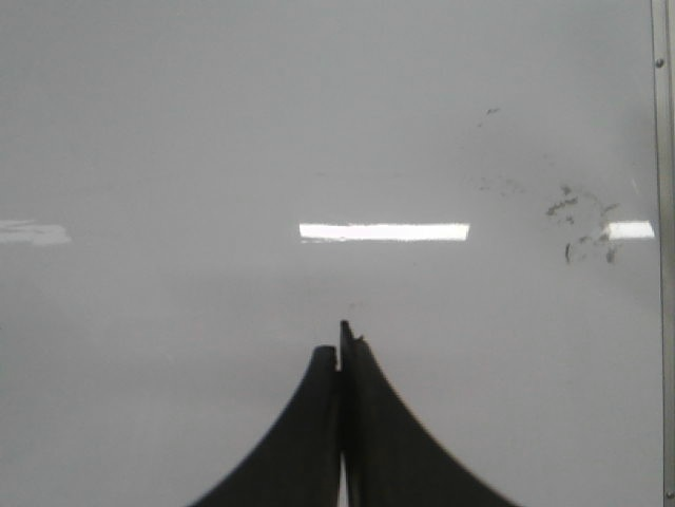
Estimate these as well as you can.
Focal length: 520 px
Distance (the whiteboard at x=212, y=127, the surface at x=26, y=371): 9.0 in
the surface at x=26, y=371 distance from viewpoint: 15.4 in
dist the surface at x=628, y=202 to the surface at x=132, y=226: 14.3 in
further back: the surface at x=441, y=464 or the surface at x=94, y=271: The surface at x=94, y=271
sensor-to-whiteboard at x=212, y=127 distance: 15.2 in
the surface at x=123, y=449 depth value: 15.3 in
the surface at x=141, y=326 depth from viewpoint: 15.3 in
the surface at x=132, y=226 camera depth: 15.3 in
